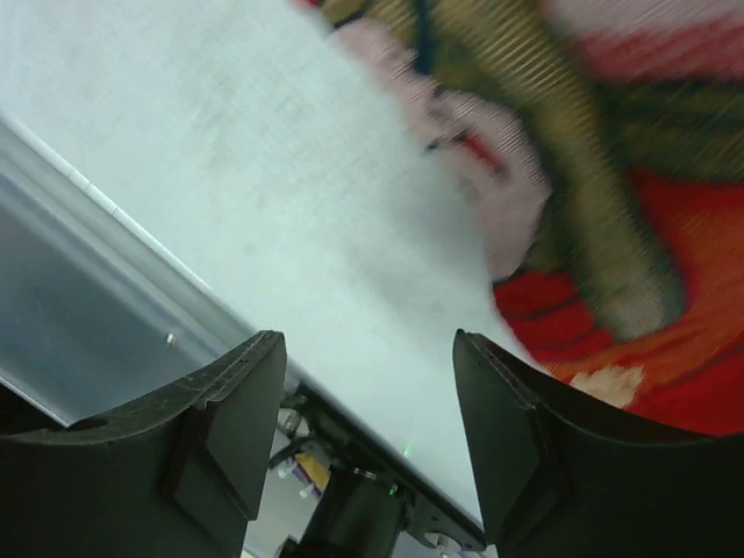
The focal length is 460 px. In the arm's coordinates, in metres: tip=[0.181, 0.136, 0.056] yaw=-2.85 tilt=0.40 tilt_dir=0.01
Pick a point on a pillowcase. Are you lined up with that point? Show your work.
Pillowcase: pixel (663, 349)
Where the gripper would land: (415, 245)
Offset right in the image ≈ 0.099 m
Offset up in the image ≈ -0.017 m
Image right, in the arm's axes = (cos(yaw), sin(yaw)) = (cos(-2.85), sin(-2.85)) = (-0.958, -0.287)
Image up, in the arm's axes = (-sin(yaw), cos(yaw)) = (0.287, -0.958)
Move = offset right · image right + offset up · image up = 0.099 · (-0.958, -0.287) + (-0.017) · (0.287, -0.958) = (-0.100, -0.012) m
Goal = tip + move = (0.181, 0.136) + (-0.100, -0.012) = (0.081, 0.124) m
Distance to move = √((-0.100)² + (-0.012)²) = 0.101 m
Lined up (within 0.02 m)? 0.101 ≥ 0.02, so no
